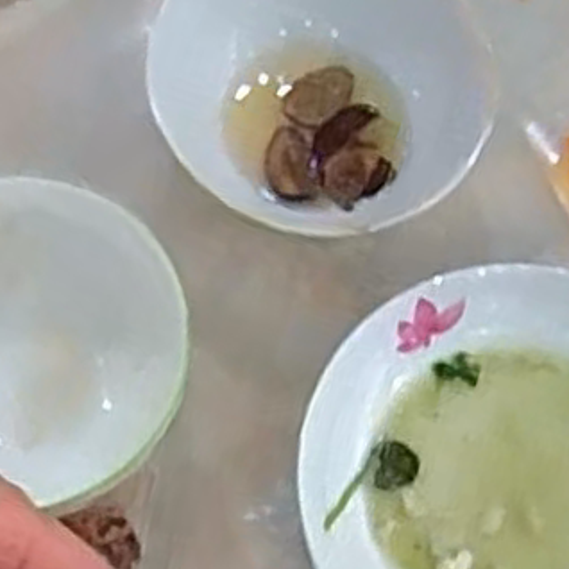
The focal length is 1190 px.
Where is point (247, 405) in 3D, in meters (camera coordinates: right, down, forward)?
(-0.015, 0.049, 0.483)

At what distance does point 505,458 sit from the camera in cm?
46.3

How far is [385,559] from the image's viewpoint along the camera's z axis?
0.445 metres

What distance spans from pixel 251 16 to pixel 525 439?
0.671 ft

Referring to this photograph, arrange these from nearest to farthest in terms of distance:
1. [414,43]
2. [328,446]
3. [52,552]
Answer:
1. [52,552]
2. [328,446]
3. [414,43]

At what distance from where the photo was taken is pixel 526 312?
478mm

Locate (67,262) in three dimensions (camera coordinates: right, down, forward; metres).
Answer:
(-0.083, -0.008, 0.459)

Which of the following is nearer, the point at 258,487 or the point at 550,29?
the point at 258,487

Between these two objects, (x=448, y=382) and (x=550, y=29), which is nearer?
(x=448, y=382)

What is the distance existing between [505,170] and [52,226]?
19.7 centimetres

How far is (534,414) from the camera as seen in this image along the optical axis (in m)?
0.471

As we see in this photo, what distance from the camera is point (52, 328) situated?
18.40 inches

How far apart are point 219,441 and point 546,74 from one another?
0.219 metres

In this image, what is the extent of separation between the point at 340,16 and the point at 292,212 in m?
0.083

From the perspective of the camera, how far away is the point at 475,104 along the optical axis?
0.495 meters

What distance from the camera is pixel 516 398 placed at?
47.4 cm

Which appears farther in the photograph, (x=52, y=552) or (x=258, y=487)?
(x=258, y=487)

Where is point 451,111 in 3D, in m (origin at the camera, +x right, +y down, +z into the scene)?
(0.069, -0.070, 0.497)

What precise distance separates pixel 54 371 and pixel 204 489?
0.248 ft

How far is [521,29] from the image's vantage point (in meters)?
0.546

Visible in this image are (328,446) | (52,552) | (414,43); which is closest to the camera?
(52,552)

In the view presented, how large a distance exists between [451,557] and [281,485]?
72 mm

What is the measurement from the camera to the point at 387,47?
0.500 metres
